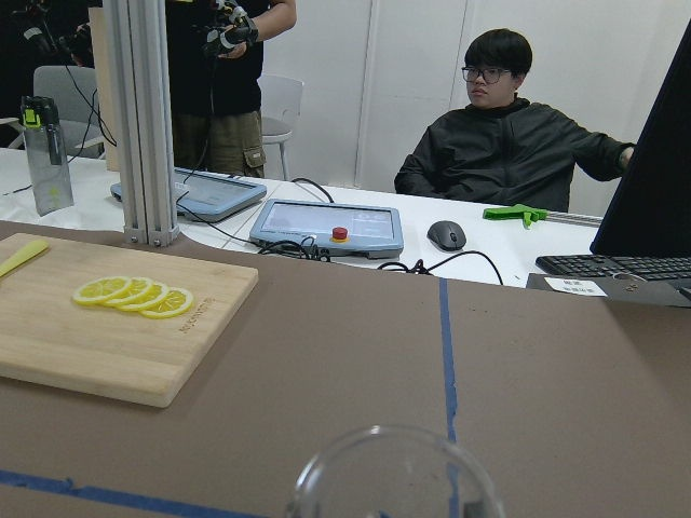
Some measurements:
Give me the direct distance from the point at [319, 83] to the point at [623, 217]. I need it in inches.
80.0 in

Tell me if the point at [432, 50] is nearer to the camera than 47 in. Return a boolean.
false

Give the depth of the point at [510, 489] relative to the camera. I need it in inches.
14.5 in

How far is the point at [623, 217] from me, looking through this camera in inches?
26.5 in

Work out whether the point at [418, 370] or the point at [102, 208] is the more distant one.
the point at [102, 208]

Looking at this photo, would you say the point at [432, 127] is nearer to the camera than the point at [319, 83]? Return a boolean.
true

